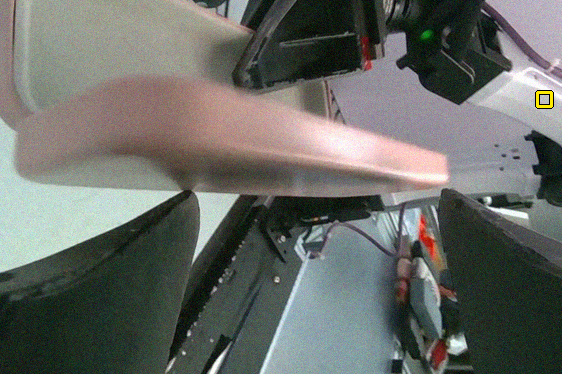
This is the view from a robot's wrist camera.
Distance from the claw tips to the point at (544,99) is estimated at 309 millimetres.
